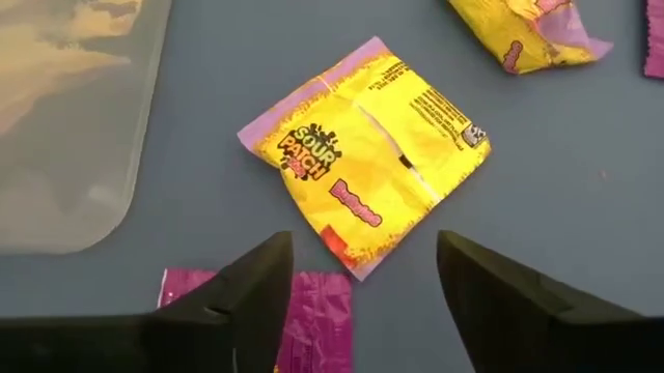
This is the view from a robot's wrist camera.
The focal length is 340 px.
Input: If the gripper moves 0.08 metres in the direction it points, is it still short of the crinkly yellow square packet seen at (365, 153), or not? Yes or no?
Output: No.
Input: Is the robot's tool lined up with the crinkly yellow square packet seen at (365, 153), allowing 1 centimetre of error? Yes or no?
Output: No.
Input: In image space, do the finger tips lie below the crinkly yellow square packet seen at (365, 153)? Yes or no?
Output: Yes.
